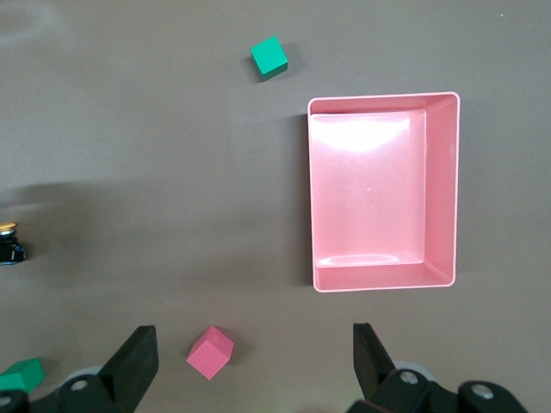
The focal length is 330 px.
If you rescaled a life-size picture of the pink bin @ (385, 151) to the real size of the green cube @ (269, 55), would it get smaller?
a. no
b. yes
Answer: b
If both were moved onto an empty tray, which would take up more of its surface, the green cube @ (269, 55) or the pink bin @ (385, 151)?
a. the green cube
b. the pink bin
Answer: b
